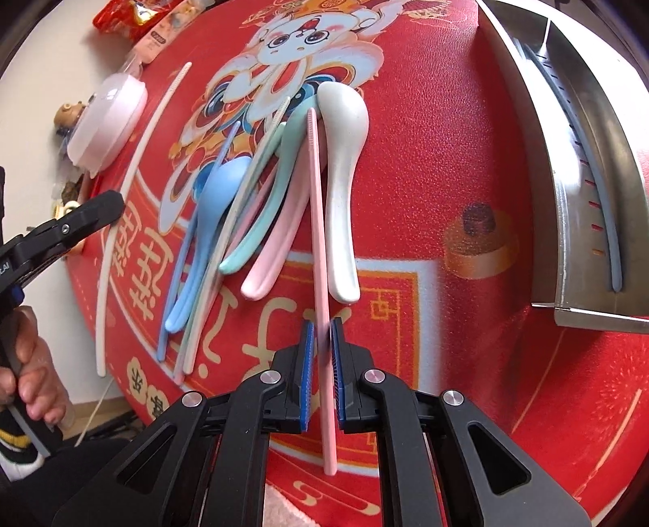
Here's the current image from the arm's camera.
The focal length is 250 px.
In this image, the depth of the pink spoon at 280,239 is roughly 5.9 inches.
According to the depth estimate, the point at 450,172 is 4.9 inches from the camera.
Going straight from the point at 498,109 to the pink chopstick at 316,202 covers 5.8 inches.
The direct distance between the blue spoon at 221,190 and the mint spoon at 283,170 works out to 2.0 inches.
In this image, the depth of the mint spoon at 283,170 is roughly 5.8 inches.
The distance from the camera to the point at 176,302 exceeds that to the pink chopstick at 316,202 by 1.8 inches.
